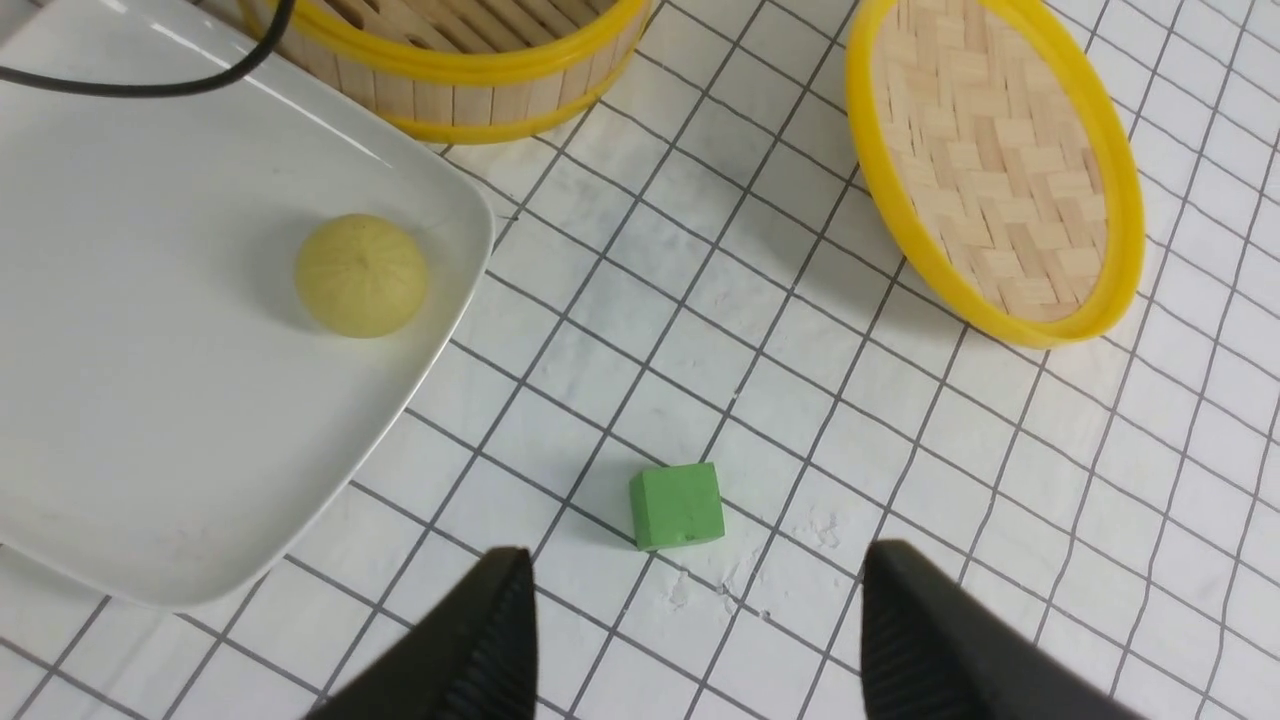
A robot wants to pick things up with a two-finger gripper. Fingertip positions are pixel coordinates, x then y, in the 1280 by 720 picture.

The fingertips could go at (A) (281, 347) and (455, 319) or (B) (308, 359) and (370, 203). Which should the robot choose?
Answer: B

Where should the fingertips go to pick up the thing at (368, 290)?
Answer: [[274, 297], [447, 275]]

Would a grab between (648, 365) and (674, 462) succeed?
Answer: No

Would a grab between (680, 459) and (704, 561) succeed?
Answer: Yes

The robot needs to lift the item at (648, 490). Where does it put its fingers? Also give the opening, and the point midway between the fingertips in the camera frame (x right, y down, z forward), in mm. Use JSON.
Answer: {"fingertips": [[610, 521], [725, 504]], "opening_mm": 57, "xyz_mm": [5, 65, 430]}

